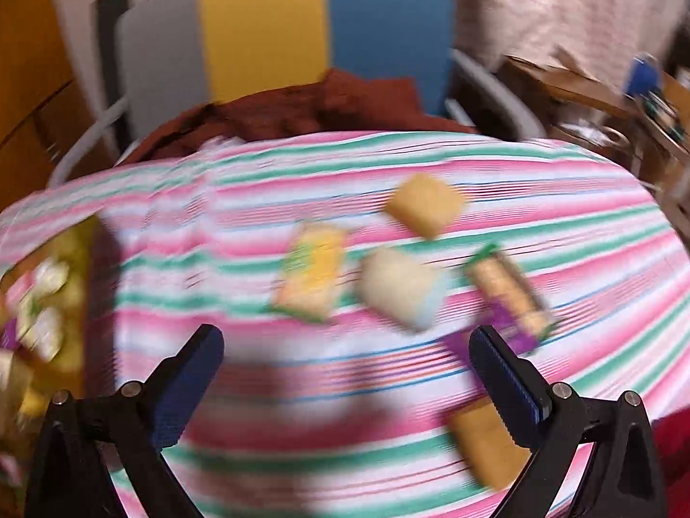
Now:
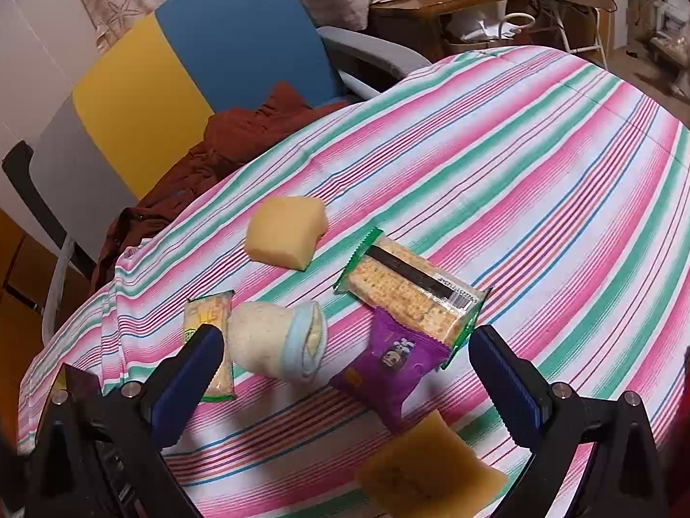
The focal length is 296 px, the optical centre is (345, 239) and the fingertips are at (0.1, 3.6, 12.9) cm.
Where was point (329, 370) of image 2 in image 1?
[440, 329]
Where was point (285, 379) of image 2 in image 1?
[407, 324]
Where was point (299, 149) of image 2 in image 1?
[439, 147]
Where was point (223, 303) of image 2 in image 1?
[342, 236]
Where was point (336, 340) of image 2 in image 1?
[449, 308]
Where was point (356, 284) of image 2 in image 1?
[477, 273]
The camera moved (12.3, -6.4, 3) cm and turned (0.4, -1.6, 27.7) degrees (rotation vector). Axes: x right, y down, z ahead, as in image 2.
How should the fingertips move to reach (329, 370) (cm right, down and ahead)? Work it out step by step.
Match in image 1: (440, 329)
Lens distortion: too large to triangulate
Estimated depth ~ 19.9 cm
Right of the camera ~ -1.1 cm
Down from the camera ~ 9.4 cm
From the fingertips = (right, down, depth) - fingertips = (-1.1, 9.4, 19.9) - (0.1, 3.6, 12.9) = (-1.2, 5.8, 7.0) cm
Between the fingers? no
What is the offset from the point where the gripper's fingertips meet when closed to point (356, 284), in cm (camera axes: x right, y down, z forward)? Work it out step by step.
Match in image 1: (477, 273)
Lens distortion: too large to triangulate
Estimated depth ~ 21.1 cm
Right of the camera = (x - centre x) * depth / focal length = (356 - 345) * 21.1 / 296 = 0.8 cm
Down from the camera = (y - centre y) * depth / focal length = (284 - 239) * 21.1 / 296 = 3.2 cm
From the fingertips = (right, down, depth) - fingertips = (0.8, 3.2, 21.1) - (0.1, 3.6, 12.9) = (0.7, -0.4, 8.2) cm
Between the fingers? no
